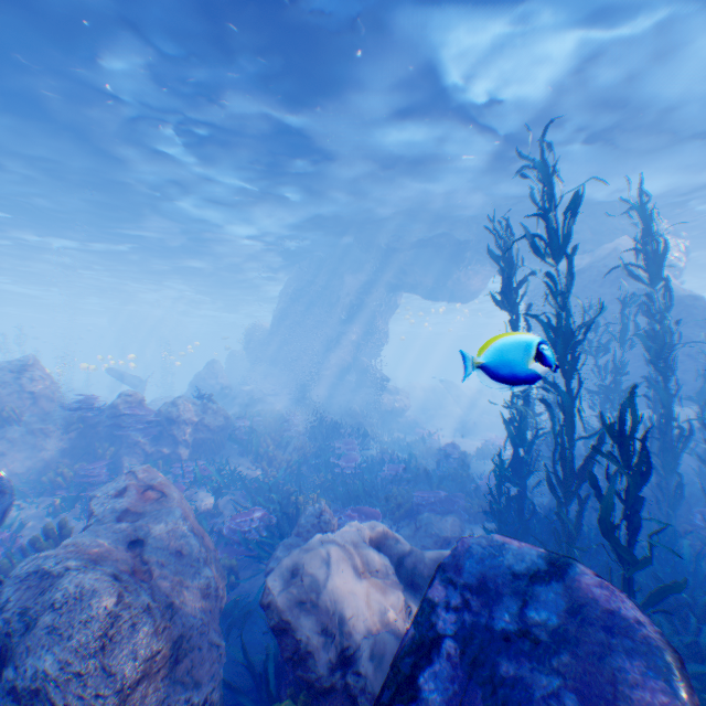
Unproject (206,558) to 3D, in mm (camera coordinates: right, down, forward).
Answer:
(-2467, 3472, 5957)

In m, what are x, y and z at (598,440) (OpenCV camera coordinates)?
(3.75, 1.34, 5.39)

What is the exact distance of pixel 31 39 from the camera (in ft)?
29.8

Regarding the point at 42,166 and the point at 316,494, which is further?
the point at 42,166

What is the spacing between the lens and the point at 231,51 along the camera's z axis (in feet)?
30.6

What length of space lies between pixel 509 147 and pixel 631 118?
364 centimetres

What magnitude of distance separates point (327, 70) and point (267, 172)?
19.4ft

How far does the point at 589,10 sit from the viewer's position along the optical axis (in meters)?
8.12

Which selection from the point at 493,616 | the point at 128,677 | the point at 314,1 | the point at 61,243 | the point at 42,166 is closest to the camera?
the point at 493,616

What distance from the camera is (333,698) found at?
3.65 m

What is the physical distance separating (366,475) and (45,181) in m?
19.2

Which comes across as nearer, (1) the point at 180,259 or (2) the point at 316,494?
(2) the point at 316,494

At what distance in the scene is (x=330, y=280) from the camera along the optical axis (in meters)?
25.1

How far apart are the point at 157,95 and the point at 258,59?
373cm

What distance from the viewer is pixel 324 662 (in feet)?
12.2

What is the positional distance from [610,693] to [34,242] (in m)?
33.1

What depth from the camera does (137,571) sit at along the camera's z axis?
16.4 ft

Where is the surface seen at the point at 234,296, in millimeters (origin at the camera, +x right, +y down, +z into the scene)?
(-13375, -6407, 39812)

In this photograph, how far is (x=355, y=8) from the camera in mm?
8164

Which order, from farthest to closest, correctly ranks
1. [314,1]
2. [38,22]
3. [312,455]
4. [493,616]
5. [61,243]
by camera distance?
[61,243] > [312,455] > [38,22] > [314,1] > [493,616]

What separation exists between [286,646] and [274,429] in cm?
1049

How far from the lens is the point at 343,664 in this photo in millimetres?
3826
